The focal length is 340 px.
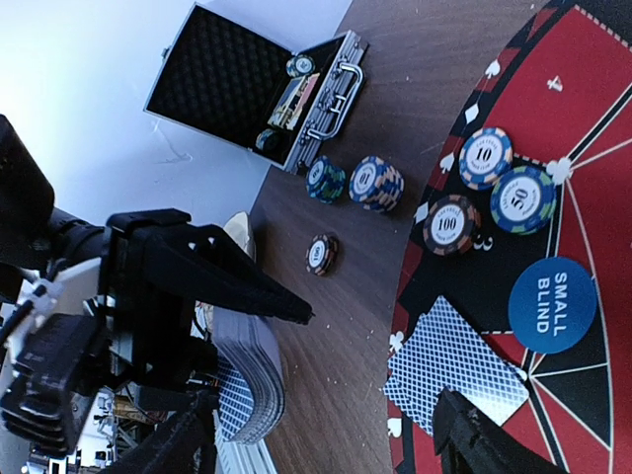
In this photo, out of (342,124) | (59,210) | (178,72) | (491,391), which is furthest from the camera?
(178,72)

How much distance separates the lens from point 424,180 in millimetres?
248

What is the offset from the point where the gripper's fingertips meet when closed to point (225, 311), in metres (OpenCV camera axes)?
(-0.043, -0.021, 0.048)

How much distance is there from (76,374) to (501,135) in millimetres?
243

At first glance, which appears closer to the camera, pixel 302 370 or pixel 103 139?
pixel 302 370

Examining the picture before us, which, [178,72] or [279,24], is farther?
[279,24]

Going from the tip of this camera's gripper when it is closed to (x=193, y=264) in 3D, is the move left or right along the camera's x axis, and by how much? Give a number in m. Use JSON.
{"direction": "left", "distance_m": 0.056}

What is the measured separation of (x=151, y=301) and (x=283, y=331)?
0.23m

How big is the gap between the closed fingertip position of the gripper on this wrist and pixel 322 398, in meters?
0.20

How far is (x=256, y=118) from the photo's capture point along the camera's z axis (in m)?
0.57

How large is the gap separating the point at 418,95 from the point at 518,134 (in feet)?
0.41

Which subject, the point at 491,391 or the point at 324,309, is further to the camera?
the point at 324,309

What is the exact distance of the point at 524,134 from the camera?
6.95 inches

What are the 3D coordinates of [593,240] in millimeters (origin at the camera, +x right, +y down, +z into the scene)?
(134, 3, 127)

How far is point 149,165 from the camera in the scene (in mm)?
543

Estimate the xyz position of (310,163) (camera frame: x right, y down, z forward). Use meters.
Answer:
(-0.013, -0.090, 0.419)

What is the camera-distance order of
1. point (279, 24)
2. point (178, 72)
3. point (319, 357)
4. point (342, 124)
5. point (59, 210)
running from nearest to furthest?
point (59, 210) → point (319, 357) → point (342, 124) → point (178, 72) → point (279, 24)

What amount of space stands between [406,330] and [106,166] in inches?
22.00

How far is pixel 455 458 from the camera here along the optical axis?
7.6 centimetres

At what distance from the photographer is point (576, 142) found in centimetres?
14.5

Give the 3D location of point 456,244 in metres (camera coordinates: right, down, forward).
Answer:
(0.082, 0.006, 0.191)

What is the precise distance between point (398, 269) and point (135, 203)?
1.672 feet

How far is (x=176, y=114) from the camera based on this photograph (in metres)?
0.50

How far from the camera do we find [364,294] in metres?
0.27

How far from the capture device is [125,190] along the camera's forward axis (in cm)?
53.6

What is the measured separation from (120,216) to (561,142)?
236 millimetres

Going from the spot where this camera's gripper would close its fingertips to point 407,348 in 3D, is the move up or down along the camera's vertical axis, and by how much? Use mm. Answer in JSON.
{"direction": "down", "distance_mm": 21}
